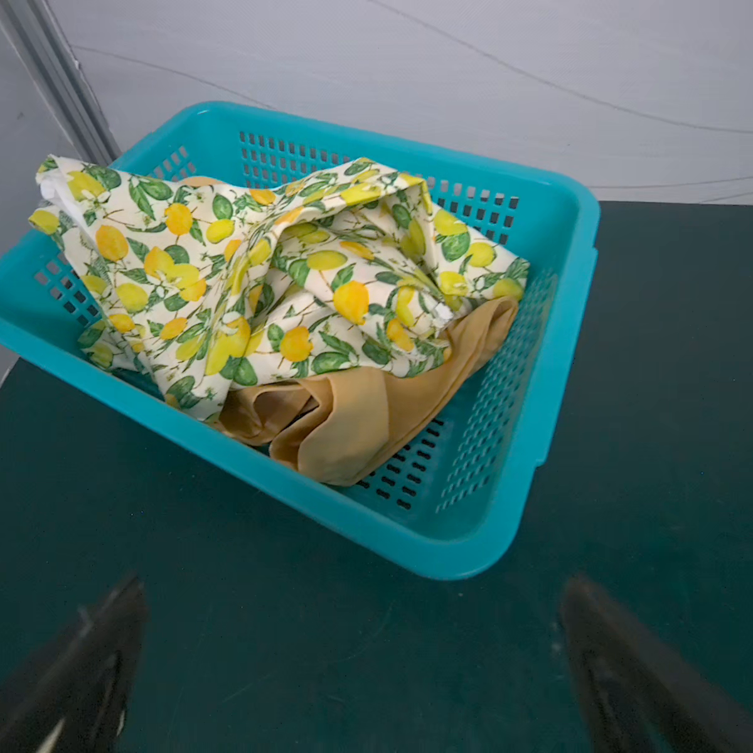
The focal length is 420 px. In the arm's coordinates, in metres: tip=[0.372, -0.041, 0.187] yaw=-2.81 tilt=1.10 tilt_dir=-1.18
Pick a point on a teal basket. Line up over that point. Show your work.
Teal basket: at (443, 474)
Spot straight below the gripper: (383, 657)
Error right in the picture ≈ 0.046 m
Error up in the picture ≈ 0.096 m
Picture right, in the arm's axes = (cos(yaw), sin(yaw)) = (cos(-2.81), sin(-2.81)) = (-0.946, -0.326)
Picture up, in the arm's axes = (-sin(yaw), cos(yaw)) = (0.326, -0.946)
Move = error right * picture right + error up * picture up = 0.046 * (-0.946, -0.326) + 0.096 * (0.326, -0.946) = (-0.012, -0.106) m
Target = tip + move = (0.372, -0.041) + (-0.012, -0.106) = (0.360, -0.147) m
Length of the move = sqrt((-0.012)^2 + (-0.106)^2) = 0.107 m
Lined up to begin with (within 0.02 m)? 0.107 >= 0.02, so no
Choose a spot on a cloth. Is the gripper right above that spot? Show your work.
Cloth: at (334, 421)
Spot straight below the gripper: (383, 657)
Error right in the picture ≈ -0.020 m
Error up in the picture ≈ 0.103 m
Picture right, in the arm's axes = (cos(yaw), sin(yaw)) = (cos(-2.81), sin(-2.81)) = (-0.946, -0.326)
Picture up, in the arm's axes = (-sin(yaw), cos(yaw)) = (0.326, -0.946)
Move = error right * picture right + error up * picture up = -0.020 * (-0.946, -0.326) + 0.103 * (0.326, -0.946) = (0.052, -0.091) m
Target = tip + move = (0.372, -0.041) + (0.052, -0.091) = (0.424, -0.132) m
Length of the move = sqrt(0.052^2 + (-0.091)^2) = 0.105 m
Lined up (within 0.02 m)? 0.105 >= 0.02, so no
